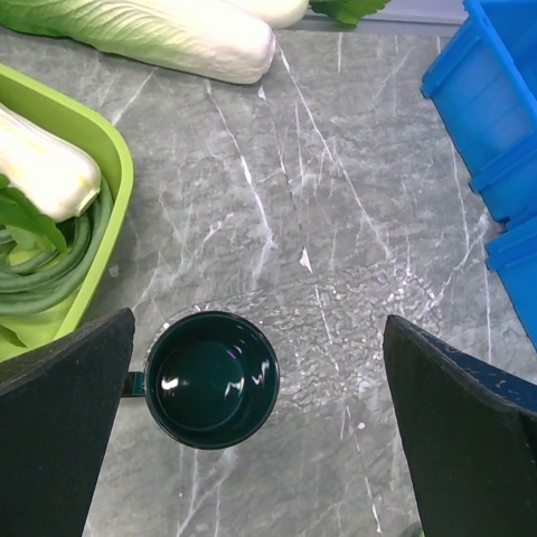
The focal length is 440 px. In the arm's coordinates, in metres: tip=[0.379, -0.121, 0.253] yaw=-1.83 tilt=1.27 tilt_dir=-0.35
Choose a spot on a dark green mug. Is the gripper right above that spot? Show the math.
Dark green mug: pixel (207, 383)
Spot straight below the gripper: (189, 392)
Offset right in the picture ≈ 0.013 m
Offset up in the picture ≈ 0.008 m
Picture right, in the arm's axes = (cos(yaw), sin(yaw)) = (cos(-1.83), sin(-1.83)) = (-0.256, -0.967)
Picture up, in the arm's axes = (-sin(yaw), cos(yaw)) = (0.967, -0.256)
Move = offset right · picture right + offset up · picture up = 0.013 · (-0.256, -0.967) + 0.008 · (0.967, -0.256) = (0.004, -0.015) m
Target = tip + move = (0.379, -0.121) + (0.004, -0.015) = (0.383, -0.136) m
Distance to move = √(0.004² + (-0.015)²) = 0.016 m
Lined up (within 0.02 m)? 0.016 < 0.02, so yes
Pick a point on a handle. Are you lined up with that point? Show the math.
Handle: pixel (133, 388)
Spot straight below the gripper: (189, 392)
Offset right in the picture ≈ -0.042 m
Offset up in the picture ≈ -0.006 m
Picture right, in the arm's axes = (cos(yaw), sin(yaw)) = (cos(-1.83), sin(-1.83)) = (-0.256, -0.967)
Picture up, in the arm's axes = (-sin(yaw), cos(yaw)) = (0.967, -0.256)
Move = offset right · picture right + offset up · picture up = -0.042 · (-0.256, -0.967) + (-0.006) · (0.967, -0.256) = (0.005, 0.042) m
Target = tip + move = (0.379, -0.121) + (0.005, 0.042) = (0.384, -0.079) m
Distance to move = √(0.005² + 0.042²) = 0.042 m
Lined up (within 0.02 m)? 0.042 ≥ 0.02, so no
